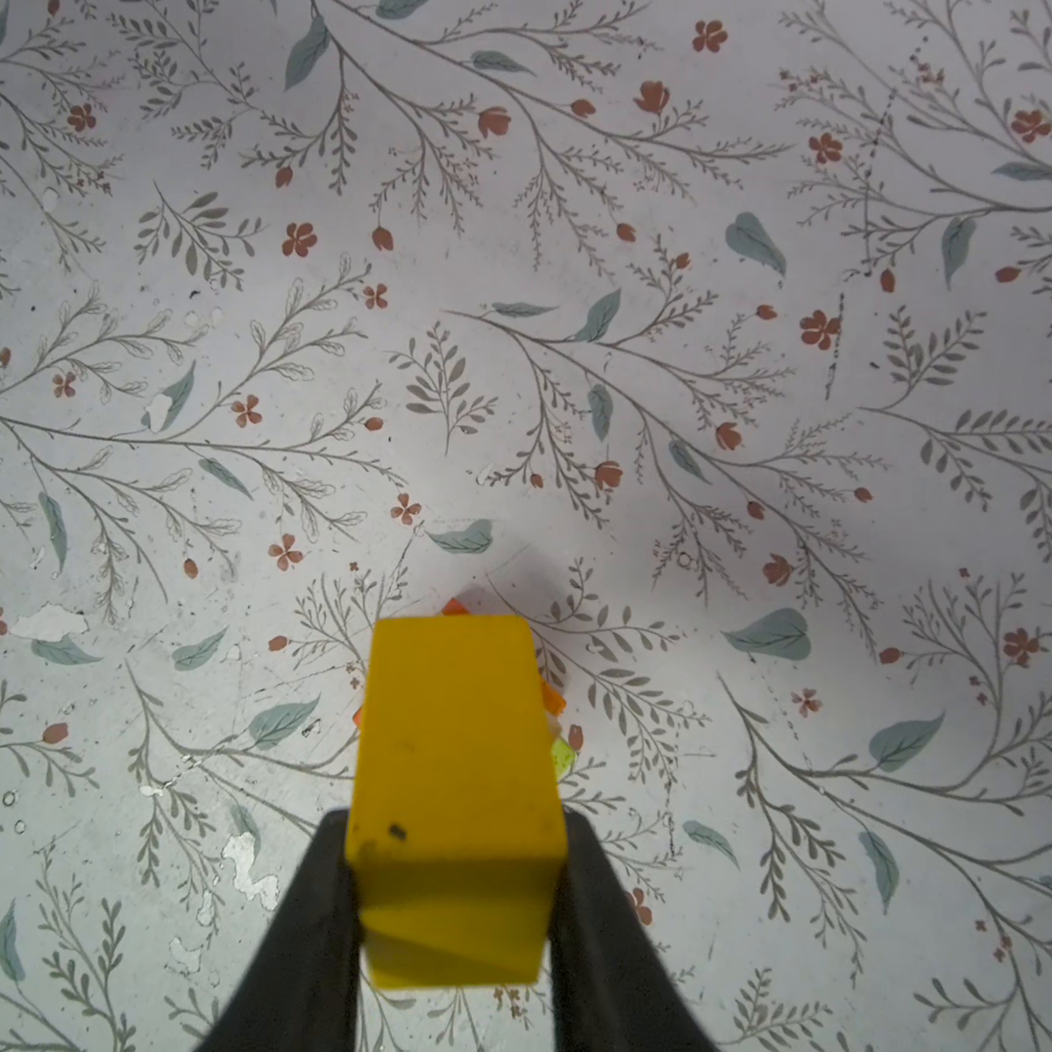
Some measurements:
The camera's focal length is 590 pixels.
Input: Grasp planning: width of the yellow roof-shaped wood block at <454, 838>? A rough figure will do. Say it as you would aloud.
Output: Twenty-eight millimetres
